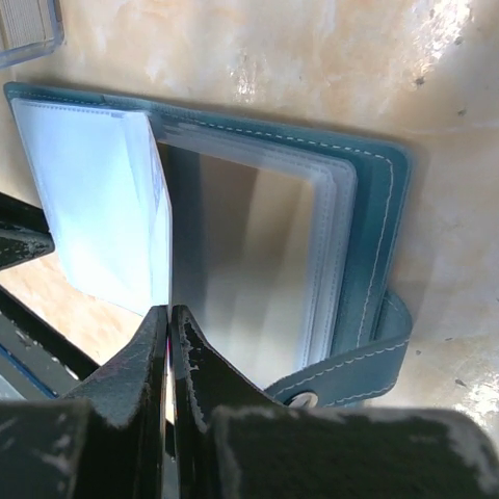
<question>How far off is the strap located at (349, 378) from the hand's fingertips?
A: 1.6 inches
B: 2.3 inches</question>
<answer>B</answer>
